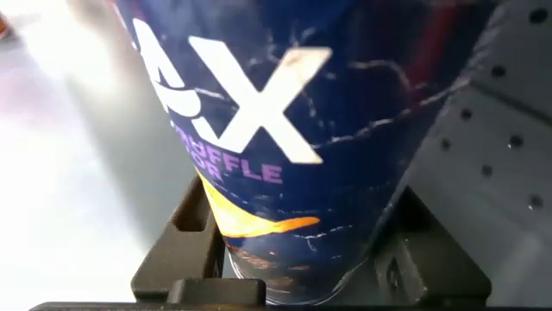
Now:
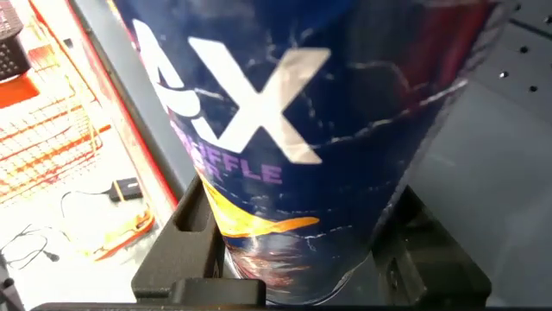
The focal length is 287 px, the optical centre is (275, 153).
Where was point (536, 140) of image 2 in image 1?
[456, 216]
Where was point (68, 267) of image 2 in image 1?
out of view
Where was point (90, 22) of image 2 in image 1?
out of view
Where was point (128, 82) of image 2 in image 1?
out of view
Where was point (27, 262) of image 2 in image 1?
out of view
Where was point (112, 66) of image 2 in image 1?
out of view
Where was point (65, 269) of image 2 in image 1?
out of view
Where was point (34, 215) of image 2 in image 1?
out of view
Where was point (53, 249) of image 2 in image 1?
out of view
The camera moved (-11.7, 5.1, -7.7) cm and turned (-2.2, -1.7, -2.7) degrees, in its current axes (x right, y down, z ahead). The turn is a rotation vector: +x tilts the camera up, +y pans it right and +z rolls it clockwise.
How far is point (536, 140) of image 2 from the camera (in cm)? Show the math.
Same point in image 1: (456, 216)
Lens distortion: small
With the camera's turn undone = (456, 216) rotated by (2.2, 1.7, 2.7) degrees = (464, 214)
Parallax in y = 214 - 140 = 74 px
Pixels from centre = 214 - 153 = 61 px
Depth = (focal length * move down - pixels from centre * move ahead) / parallax = (287 * 5.1 - 61 * (-7.7)) / 74 = (1463.7 - (-469.7)) / 74 = 1933.4 / 74 = 26.1 cm
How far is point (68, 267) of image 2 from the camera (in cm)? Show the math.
Same point in image 1: out of view, so can't triangulate
Depth: about 120.5 cm
